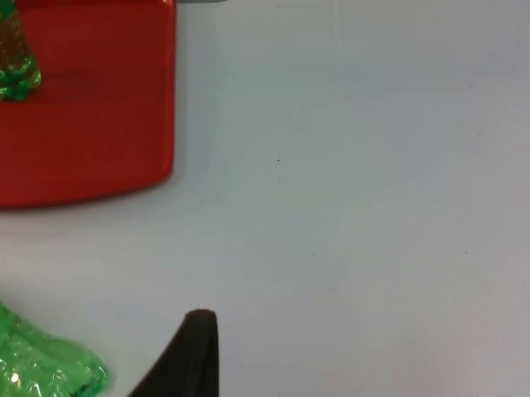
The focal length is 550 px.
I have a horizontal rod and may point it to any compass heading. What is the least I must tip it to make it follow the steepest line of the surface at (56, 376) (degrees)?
20

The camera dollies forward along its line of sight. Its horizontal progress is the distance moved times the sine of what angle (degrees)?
40

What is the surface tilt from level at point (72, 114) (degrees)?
0

